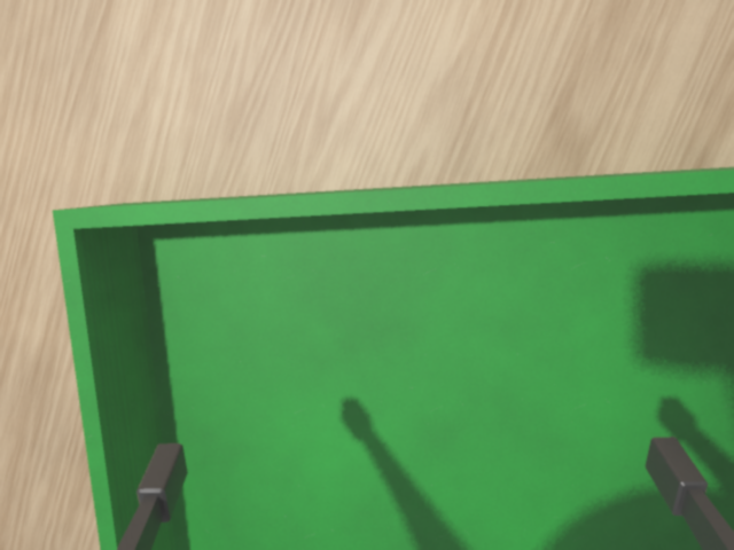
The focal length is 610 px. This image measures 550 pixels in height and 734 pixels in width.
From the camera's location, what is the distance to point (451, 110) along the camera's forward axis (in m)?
0.221

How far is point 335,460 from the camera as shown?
245mm

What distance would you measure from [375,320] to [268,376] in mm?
49

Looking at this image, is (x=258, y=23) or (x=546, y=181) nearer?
(x=546, y=181)

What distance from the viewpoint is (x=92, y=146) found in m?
0.238

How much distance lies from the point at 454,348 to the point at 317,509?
8.8cm

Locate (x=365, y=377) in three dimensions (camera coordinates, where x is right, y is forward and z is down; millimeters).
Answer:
(-1, 238, 40)

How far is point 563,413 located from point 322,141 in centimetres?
13.6

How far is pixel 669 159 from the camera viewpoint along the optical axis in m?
0.216

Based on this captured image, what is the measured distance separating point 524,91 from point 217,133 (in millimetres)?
114

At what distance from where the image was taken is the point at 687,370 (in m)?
0.224

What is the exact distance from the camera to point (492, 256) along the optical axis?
0.225 m

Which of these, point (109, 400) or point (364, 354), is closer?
point (109, 400)

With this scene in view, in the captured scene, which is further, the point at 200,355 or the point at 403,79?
the point at 200,355

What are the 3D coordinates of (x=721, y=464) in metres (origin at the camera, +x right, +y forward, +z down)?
(0.132, 0.229, 0.071)

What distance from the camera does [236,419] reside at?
0.811 ft

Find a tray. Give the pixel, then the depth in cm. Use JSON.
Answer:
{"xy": [408, 361], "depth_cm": 23.5}

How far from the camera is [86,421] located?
0.682 feet
